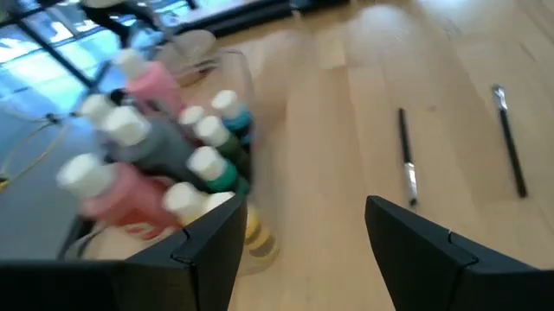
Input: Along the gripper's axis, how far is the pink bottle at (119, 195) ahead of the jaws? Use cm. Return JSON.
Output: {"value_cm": 9.8}
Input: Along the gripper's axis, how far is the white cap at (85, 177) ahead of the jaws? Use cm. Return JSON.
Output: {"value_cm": 8.8}
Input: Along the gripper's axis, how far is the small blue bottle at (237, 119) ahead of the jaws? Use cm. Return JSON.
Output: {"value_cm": 21.2}
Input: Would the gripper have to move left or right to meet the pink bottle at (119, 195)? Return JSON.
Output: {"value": "left"}
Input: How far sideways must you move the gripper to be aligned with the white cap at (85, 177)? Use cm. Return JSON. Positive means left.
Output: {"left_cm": 15.2}
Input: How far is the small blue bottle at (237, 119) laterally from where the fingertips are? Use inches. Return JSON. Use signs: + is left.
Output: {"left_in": 2.3}
